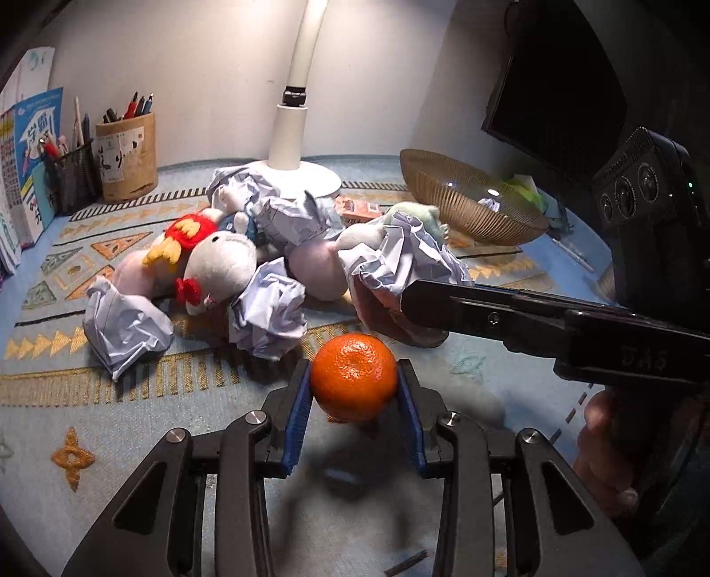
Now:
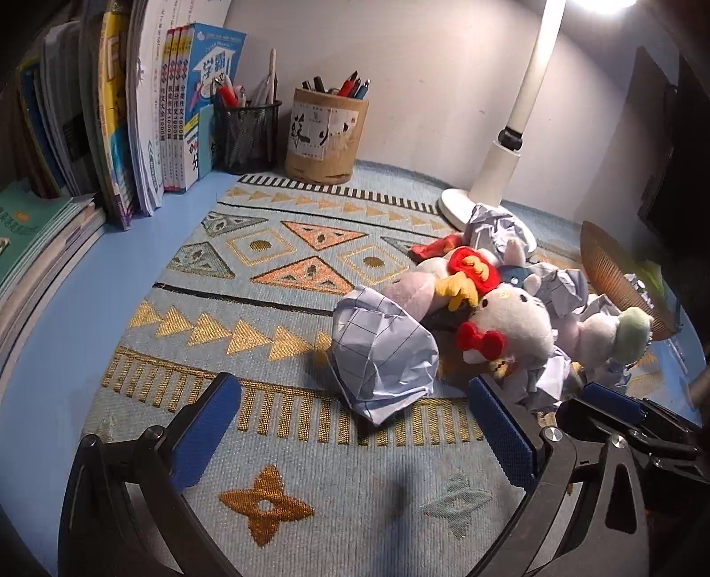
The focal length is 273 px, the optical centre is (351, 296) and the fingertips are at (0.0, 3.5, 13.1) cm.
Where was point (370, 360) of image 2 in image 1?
[97, 330]
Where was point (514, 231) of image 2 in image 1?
[251, 181]
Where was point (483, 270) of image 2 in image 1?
[192, 228]
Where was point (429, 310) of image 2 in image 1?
[143, 279]
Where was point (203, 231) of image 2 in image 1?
[42, 273]
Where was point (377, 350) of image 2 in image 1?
[98, 320]
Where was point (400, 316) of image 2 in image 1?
[108, 289]
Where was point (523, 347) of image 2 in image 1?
[214, 285]
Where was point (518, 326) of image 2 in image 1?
[204, 267]
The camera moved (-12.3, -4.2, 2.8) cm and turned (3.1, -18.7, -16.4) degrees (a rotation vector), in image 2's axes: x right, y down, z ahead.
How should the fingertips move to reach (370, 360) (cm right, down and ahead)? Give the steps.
Match in image 1: (97, 330)
Lens distortion: too large to triangulate
Estimated depth: about 12.7 cm
Right of the camera = (x - centre x) * depth / focal length = (370 - 351) * 12.7 / 273 = 0.9 cm
Down from the camera = (y - centre y) * depth / focal length = (360 - 296) * 12.7 / 273 = 3.0 cm
Offset = (right, down, depth) - fingertips = (0.9, 3.0, 12.7) - (0.0, 3.5, 13.1) = (0.9, -0.5, -0.4) cm
Would closing now pinch that exact spot? yes
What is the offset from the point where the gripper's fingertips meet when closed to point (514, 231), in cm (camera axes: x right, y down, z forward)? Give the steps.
Match in image 1: (251, 181)
Lens distortion: too large to triangulate
Estimated depth: about 19.5 cm
Right of the camera: about 13.7 cm
Down from the camera: about -5.4 cm
Offset = (right, down, depth) - fingertips = (13.7, -5.4, 19.5) - (0.0, 3.5, 13.1) = (13.7, -8.9, 6.4) cm
Would closing now pinch that exact spot? no
